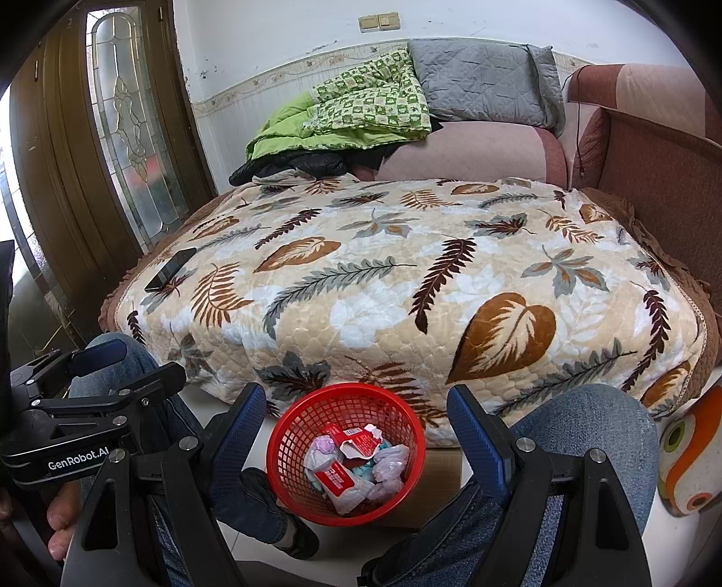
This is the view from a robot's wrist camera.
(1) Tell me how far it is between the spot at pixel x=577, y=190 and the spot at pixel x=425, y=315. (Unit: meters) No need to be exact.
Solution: 0.81 meters
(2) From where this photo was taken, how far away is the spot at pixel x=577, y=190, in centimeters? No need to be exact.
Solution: 63 centimeters
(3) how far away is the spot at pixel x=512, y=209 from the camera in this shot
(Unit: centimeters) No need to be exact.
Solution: 55 centimeters
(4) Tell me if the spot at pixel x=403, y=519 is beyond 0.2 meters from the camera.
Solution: yes
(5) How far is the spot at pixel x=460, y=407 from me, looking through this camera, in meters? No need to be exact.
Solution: 0.10 meters
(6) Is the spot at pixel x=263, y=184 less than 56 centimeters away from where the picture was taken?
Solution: no
